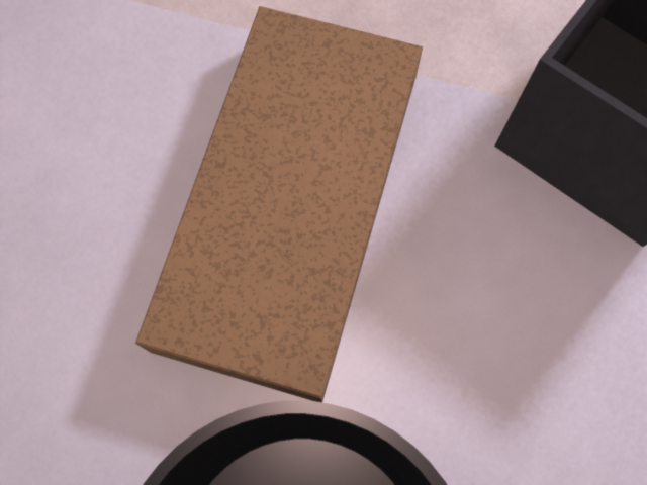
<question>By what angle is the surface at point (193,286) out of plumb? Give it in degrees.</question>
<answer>90°.</answer>
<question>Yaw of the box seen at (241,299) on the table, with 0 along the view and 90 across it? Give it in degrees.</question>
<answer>18°.</answer>
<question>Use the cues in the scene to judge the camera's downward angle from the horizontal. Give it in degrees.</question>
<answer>73°.</answer>
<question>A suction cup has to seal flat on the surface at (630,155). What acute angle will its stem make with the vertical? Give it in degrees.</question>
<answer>90°.</answer>
